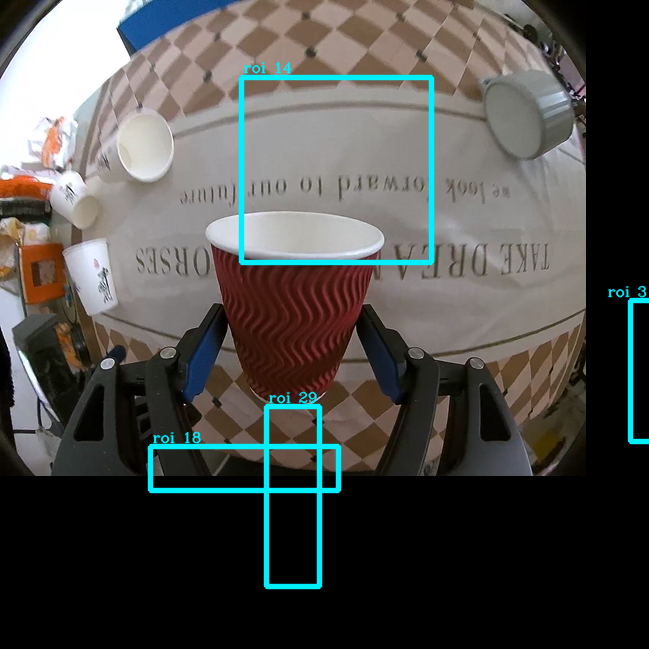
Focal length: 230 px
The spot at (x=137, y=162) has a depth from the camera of 17.1 centimetres.
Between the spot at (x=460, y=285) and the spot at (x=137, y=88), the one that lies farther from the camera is the spot at (x=137, y=88).
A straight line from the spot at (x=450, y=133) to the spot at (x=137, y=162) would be 29.7 centimetres long.
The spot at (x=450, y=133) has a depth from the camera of 14.8 centimetres.
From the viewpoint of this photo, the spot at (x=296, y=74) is 17.6 centimetres away.
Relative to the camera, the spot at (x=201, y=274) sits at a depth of 20.8 centimetres.
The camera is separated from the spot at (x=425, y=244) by 16.2 centimetres.
